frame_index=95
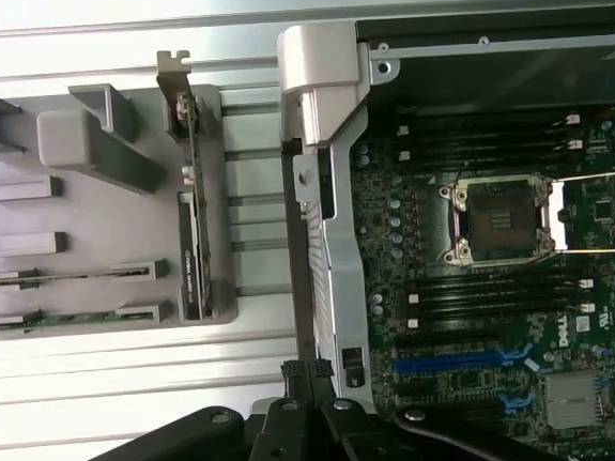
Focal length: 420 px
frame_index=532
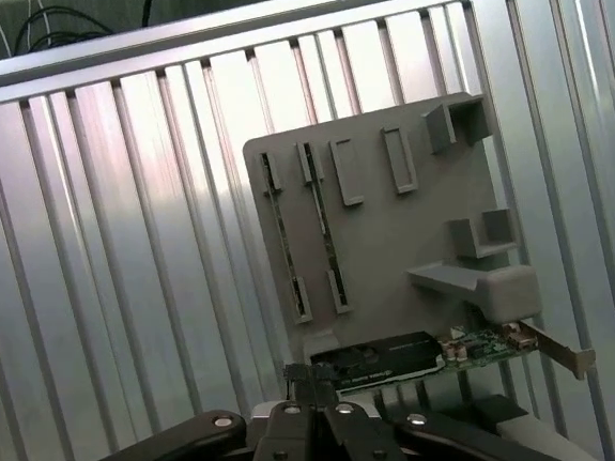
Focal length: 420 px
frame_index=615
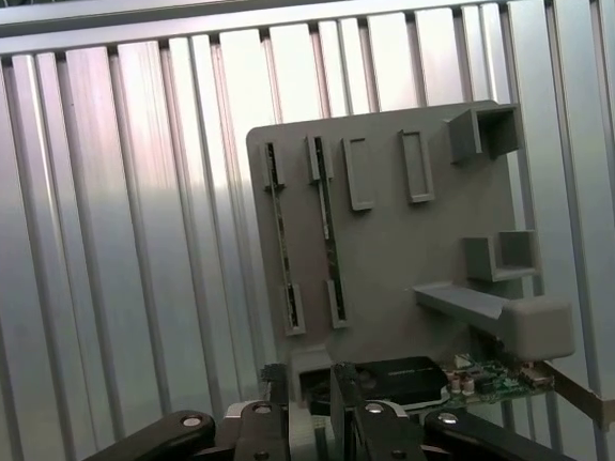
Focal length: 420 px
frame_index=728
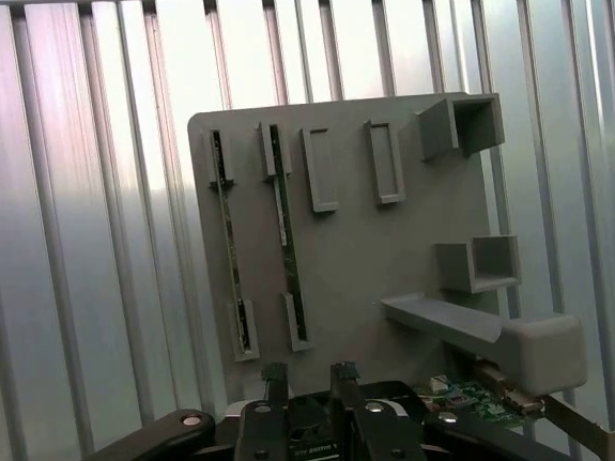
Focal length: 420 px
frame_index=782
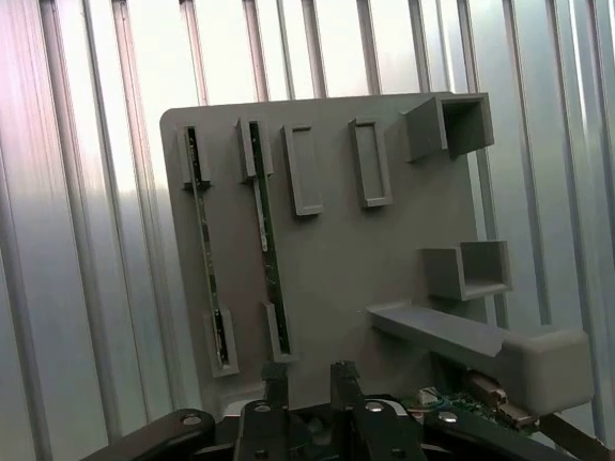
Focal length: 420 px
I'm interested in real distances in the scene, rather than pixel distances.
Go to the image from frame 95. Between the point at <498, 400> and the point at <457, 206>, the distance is 17 cm.
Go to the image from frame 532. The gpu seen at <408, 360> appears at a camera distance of 30 cm.
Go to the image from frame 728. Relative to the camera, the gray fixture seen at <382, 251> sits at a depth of 30 cm.
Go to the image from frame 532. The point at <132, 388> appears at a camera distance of 36 cm.
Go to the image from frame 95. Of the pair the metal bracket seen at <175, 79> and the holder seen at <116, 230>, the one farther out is the holder.
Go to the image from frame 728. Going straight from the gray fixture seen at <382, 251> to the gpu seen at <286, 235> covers 7 cm.
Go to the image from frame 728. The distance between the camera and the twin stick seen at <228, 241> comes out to 27 cm.
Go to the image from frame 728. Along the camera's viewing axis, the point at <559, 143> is 34 cm out.
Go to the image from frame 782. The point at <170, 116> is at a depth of 25 cm.
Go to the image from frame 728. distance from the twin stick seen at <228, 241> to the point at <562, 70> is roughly 30 cm
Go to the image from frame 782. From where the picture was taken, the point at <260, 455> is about 8 cm away.
